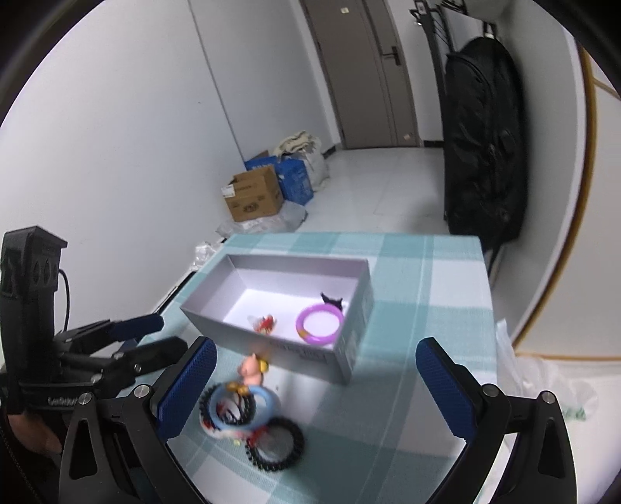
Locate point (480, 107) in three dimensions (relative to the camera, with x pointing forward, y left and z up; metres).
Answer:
(0.240, -0.251, 0.250)

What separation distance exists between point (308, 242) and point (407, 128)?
7.370 ft

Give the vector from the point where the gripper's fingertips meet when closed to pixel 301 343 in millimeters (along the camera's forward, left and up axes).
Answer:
(30, 12, -15)

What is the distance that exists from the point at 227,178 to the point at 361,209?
0.775m

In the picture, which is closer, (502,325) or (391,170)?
(502,325)

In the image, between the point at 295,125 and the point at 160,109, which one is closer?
the point at 160,109

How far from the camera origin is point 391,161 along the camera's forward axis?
6.005 ft

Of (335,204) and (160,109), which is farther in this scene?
(335,204)

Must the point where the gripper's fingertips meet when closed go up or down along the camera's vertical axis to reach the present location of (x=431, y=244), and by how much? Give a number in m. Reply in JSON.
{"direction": "up", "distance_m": 0.069}

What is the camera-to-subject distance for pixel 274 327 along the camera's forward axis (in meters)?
0.258

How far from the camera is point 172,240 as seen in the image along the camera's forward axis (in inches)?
38.59

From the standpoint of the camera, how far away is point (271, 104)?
1.419 m

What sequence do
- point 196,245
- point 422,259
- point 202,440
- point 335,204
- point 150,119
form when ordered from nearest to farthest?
1. point 202,440
2. point 422,259
3. point 150,119
4. point 196,245
5. point 335,204

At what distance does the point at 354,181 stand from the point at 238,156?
818 millimetres

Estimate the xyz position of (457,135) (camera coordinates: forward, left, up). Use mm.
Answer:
(316, -243, 233)

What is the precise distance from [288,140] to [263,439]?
1.554 meters

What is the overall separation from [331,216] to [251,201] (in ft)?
1.452

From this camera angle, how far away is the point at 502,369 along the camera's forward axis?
0.327m

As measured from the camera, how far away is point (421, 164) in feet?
5.358

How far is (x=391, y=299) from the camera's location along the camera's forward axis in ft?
0.812

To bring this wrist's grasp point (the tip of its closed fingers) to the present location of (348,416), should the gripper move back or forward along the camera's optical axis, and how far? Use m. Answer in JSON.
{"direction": "forward", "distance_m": 0.035}

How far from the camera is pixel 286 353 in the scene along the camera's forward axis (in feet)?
0.592

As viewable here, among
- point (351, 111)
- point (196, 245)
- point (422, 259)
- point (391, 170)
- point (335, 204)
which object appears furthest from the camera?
point (351, 111)

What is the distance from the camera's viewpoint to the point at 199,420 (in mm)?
181

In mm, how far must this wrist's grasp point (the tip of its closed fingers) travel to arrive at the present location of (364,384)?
90

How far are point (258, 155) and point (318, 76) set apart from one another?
1.325 meters

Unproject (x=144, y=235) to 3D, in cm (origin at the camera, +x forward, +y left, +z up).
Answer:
(84.3, 75.8, 14.7)
